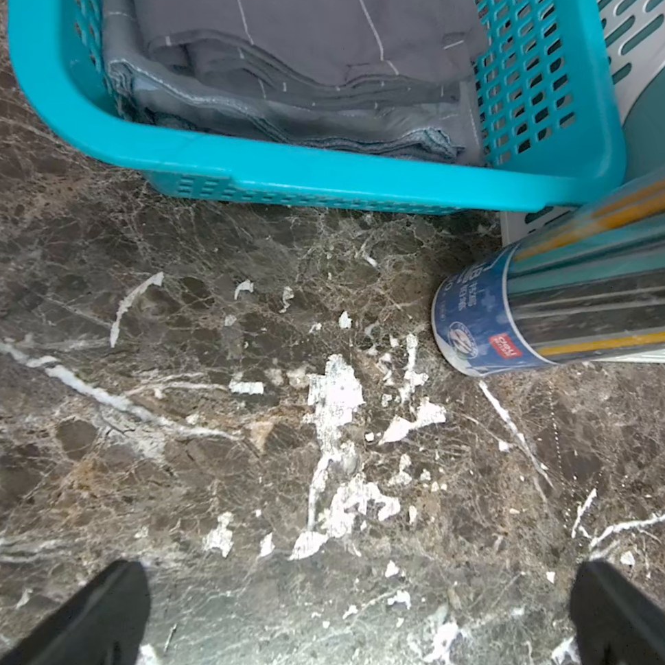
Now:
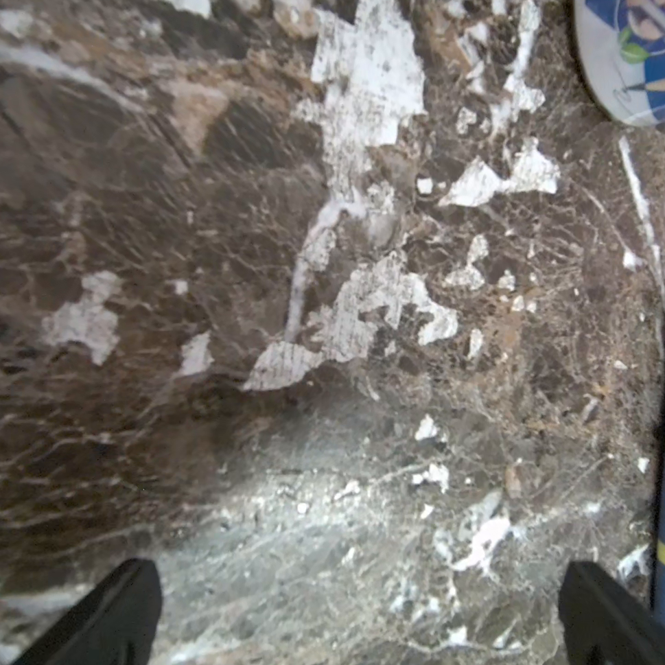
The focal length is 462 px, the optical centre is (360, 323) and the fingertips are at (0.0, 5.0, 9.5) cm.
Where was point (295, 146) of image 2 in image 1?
[304, 435]
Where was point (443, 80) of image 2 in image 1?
[371, 385]
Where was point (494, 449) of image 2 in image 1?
[437, 577]
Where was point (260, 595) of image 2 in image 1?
out of view
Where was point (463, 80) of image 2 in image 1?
[381, 381]
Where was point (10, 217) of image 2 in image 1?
[190, 496]
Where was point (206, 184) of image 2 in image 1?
[266, 463]
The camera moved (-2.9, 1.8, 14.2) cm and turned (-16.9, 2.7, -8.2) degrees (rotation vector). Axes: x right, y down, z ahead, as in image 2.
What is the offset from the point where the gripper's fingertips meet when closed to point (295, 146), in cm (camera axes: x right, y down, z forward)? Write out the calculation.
Match in image 1: (304, 435)
Lens distortion: small, but non-square pixels can throw off triangulation
Estimated depth ≈ 11.7 cm
Right of the camera ≈ -1.6 cm
Down from the camera ≈ -4.2 cm
Offset = (right, down, depth) − fingertips = (-1.6, -4.2, 11.7) − (0.0, 5.0, 9.5) = (-1.6, -9.2, 2.2) cm
Would the fingertips close on that exact spot? no
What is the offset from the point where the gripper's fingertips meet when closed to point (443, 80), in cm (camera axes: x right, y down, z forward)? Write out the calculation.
Match in image 1: (371, 385)
Lens distortion: small, but non-square pixels can throw off triangulation
Estimated depth ≈ 13.3 cm
Right of the camera ≈ 2.4 cm
Down from the camera ≈ -6.6 cm
Offset = (right, down, depth) − fingertips = (2.4, -6.6, 13.3) − (0.0, 5.0, 9.5) = (2.4, -11.6, 3.8) cm
Would the fingertips close on that exact spot? no
